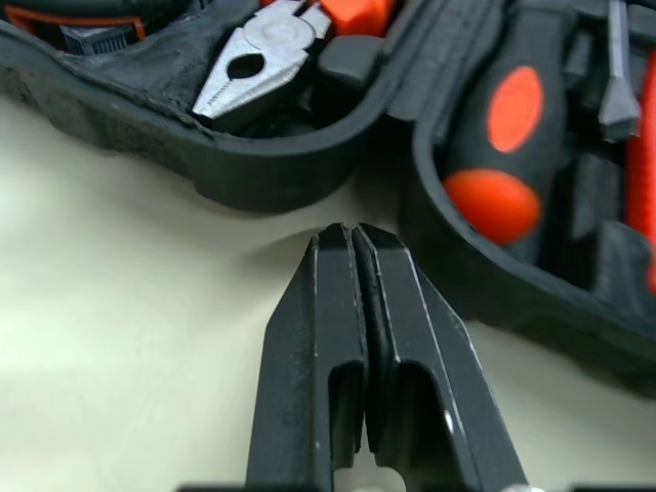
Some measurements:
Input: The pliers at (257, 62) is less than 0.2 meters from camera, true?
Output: Yep.
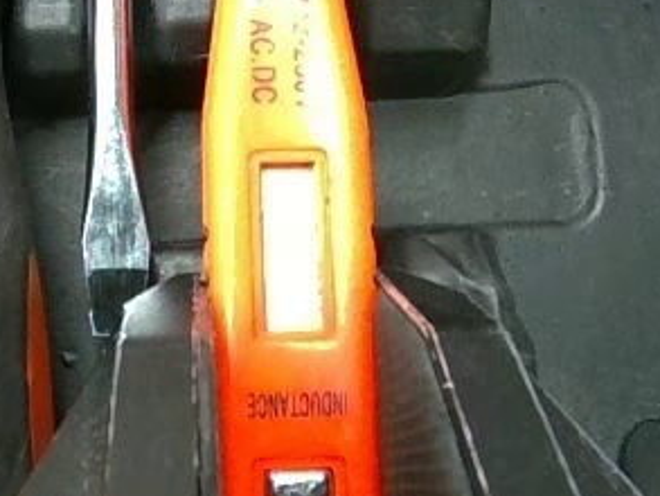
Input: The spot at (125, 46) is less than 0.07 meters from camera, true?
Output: Nope.
